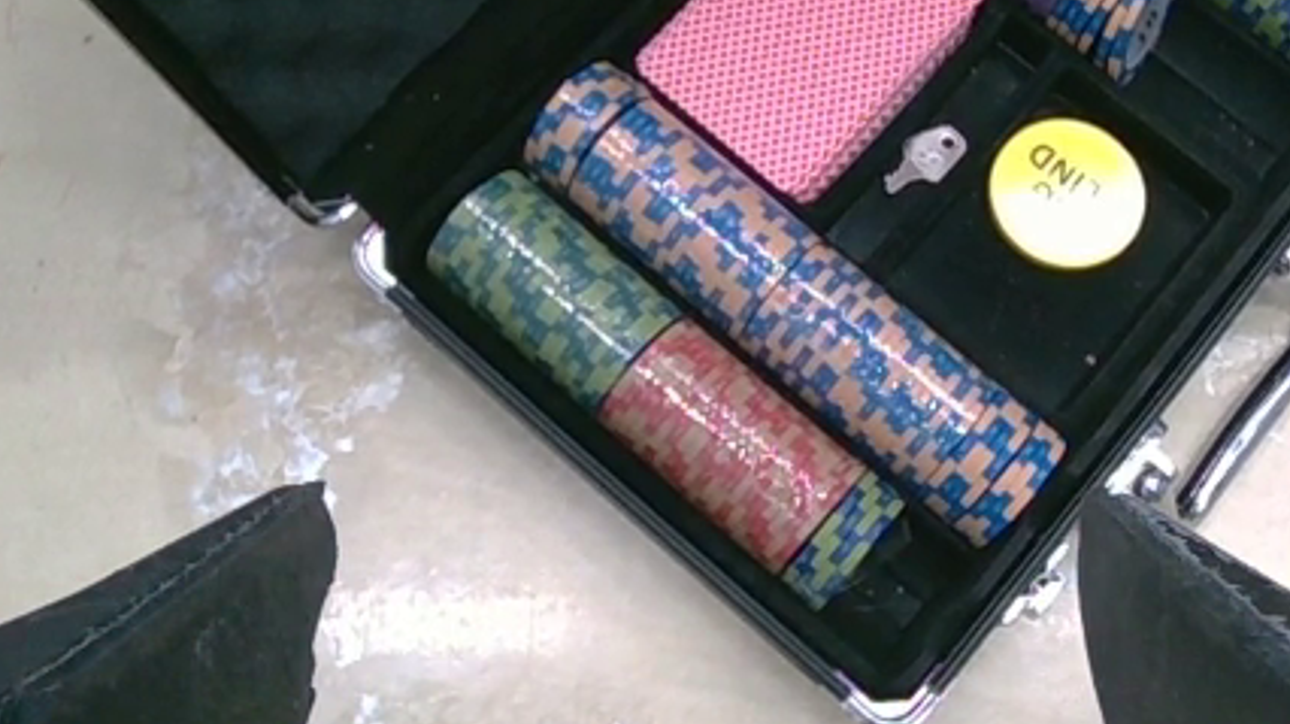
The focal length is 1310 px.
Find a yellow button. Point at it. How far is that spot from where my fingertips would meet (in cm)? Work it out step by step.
Where the fingertips would meet: pixel (703, 516), depth ≈ 14.8 cm
Yellow button: pixel (1061, 183), depth ≈ 41.4 cm
Forward = object depth − fingertip depth = 41.4 − 14.8 = 26.6 cm
Right of the fingertips ≈ 9.9 cm
Down from the fingertips ≈ -6.2 cm
Straight-line distance = √(forward² + right² + down²) = √(26.6² + 9.9² + (-6.2)²) = 29.1 cm
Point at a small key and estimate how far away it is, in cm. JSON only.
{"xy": [937, 146], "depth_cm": 42.0}
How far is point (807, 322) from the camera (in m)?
0.362
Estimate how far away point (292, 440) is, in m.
0.391
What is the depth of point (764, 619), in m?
0.350
